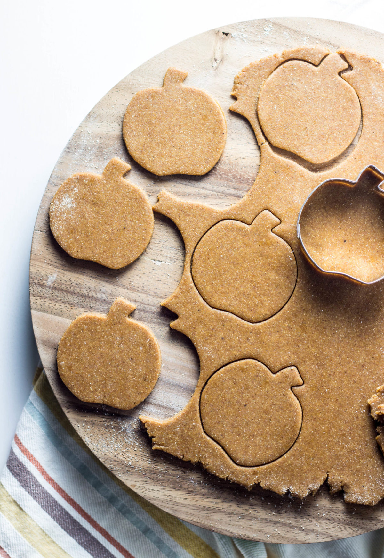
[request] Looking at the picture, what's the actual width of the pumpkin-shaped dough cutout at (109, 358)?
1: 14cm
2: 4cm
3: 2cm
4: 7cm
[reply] 4
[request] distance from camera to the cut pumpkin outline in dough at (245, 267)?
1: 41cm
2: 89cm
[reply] 1
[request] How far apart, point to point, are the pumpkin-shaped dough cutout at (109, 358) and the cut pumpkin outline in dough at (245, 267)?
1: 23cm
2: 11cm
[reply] 2
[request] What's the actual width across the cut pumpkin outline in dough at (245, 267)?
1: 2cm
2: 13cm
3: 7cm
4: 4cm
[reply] 3
